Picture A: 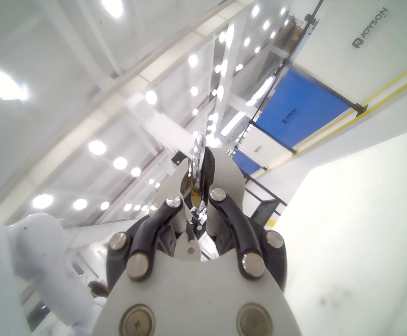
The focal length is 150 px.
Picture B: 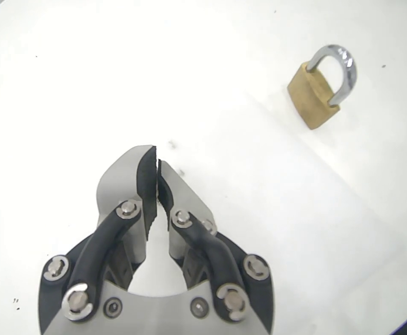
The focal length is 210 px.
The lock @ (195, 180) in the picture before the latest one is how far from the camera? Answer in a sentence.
Along the camera's viewing axis, the lock @ (195, 180) in the picture before the latest one is 0.4ft out.
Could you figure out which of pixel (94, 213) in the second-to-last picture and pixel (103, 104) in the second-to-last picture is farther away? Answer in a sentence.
Of pixel (94, 213) in the second-to-last picture and pixel (103, 104) in the second-to-last picture, the one with the larger depth is pixel (94, 213) in the second-to-last picture.
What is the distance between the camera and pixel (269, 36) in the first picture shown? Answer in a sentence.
Measured from the camera, pixel (269, 36) in the first picture shown is 17.0ft away.
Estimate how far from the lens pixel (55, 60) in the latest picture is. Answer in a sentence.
Measured from the camera, pixel (55, 60) in the latest picture is 0.7ft away.
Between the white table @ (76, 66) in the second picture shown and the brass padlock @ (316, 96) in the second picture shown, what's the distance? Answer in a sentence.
The direct distance between the white table @ (76, 66) in the second picture shown and the brass padlock @ (316, 96) in the second picture shown works out to 0.8ft.
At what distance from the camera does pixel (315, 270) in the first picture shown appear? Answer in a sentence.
The distance between the lens and pixel (315, 270) in the first picture shown is 1.0ft.
